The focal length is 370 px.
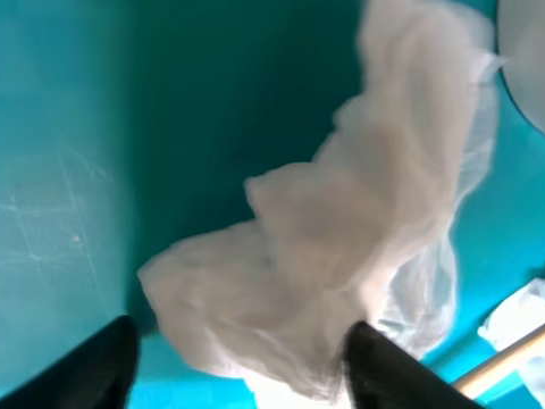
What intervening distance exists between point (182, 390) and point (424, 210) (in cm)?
8.8

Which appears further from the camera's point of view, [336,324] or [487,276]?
[487,276]

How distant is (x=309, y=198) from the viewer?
0.081 meters

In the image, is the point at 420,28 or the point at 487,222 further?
the point at 487,222

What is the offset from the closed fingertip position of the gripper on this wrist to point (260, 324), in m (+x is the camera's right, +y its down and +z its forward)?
(0.006, -0.007, -0.012)

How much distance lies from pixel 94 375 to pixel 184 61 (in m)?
0.061

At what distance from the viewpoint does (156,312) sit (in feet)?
0.291

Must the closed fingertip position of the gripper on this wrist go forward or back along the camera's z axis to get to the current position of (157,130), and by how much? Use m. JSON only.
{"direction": "back", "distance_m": 0.021}

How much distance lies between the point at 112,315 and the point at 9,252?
1.15 inches

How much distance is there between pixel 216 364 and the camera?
89mm

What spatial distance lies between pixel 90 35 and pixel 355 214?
0.062m

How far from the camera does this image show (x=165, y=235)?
0.085 meters

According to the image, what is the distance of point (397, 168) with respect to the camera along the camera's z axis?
78 mm

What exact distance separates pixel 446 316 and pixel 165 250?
0.258 feet

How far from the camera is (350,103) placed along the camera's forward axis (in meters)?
0.076

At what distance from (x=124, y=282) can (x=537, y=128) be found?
10.2cm

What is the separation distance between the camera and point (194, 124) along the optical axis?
0.075 metres

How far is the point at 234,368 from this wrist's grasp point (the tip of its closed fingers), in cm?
0.9

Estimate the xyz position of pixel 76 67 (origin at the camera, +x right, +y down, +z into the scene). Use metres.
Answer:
(-0.037, -0.026, 0.066)

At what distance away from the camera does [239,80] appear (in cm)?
7.2

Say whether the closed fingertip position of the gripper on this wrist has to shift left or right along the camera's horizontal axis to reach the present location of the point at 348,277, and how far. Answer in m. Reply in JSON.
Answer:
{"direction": "right", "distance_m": 0.025}

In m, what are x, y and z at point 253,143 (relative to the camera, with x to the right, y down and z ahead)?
(-0.004, -0.013, 0.078)

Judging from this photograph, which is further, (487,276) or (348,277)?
(487,276)

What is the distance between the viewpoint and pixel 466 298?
0.354ft

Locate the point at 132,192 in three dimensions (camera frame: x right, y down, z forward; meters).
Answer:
(-0.031, -0.003, 0.079)
